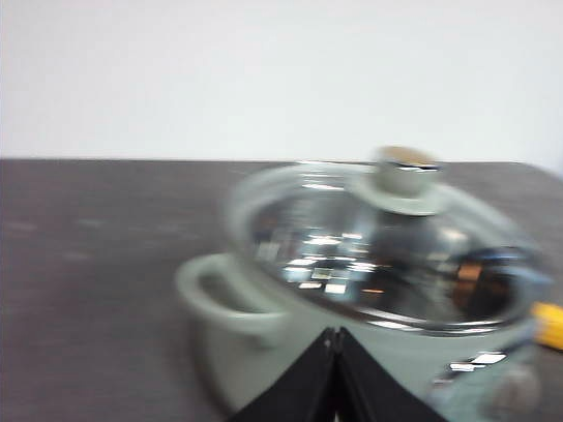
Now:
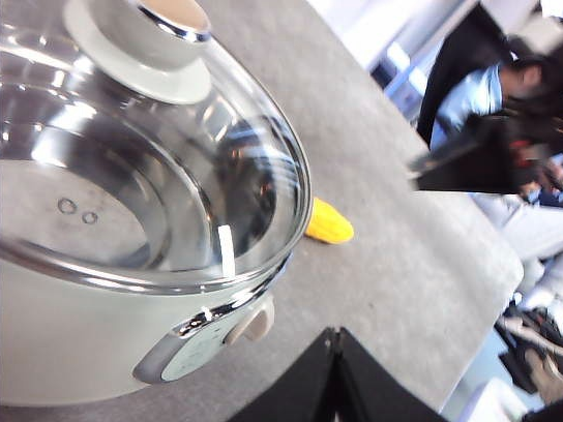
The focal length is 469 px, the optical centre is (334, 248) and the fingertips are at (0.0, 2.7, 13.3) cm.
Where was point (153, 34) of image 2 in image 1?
[401, 176]
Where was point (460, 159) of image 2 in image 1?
out of view
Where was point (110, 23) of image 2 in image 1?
[381, 179]
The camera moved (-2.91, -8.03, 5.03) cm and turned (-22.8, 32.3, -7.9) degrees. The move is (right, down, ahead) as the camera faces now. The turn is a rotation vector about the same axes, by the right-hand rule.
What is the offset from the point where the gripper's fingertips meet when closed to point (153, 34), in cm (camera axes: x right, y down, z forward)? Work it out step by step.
Same point in image 1: (401, 176)
Lens distortion: small
Without the rotation = (401, 176) rotated by (22.8, -32.3, 7.9) degrees = (137, -70)
Disparity in y = -70 − 34 = -104 px
Pixels from centre = -70 − 248 = -318 px
Depth = (focal length × move down − pixels from centre × move ahead) / disparity = (469 × (-8.03) − (-318) × 5.03) / (-104) = (-3766.07 − (-1599.54)) / (-104) = -2166.53 / (-104) = 20.8 cm
Right of the camera = (x − centre x) × depth / focal length = (153 − 334) × 20.8 / 469 = -8.0 cm
Down from the camera = (y − centre y) × depth / focal length = (34 − 248) × 20.8 / 469 = -9.5 cm
Offset = (right, down, depth) − fingertips = (-8.0, -9.5, 20.8) − (0.0, 2.7, 13.3) = (-8.0, -12.2, 7.5) cm
Between the fingers? no
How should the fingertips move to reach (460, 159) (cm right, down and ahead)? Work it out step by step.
Same point in image 1: out of view, so can't triangulate
Estimated depth ≈ 36.1 cm
Right of the camera = (x − centre x) × depth / focal length = (460 − 334) × 36.1 / 469 = 9.7 cm
Down from the camera = (y − centre y) × depth / focal length = (159 − 248) × 36.1 / 469 = -6.9 cm
Offset = (right, down, depth) − fingertips = (9.7, -6.9, 36.1) − (0.0, 2.7, 13.3) = (9.7, -9.6, 22.8) cm
Between the fingers? no
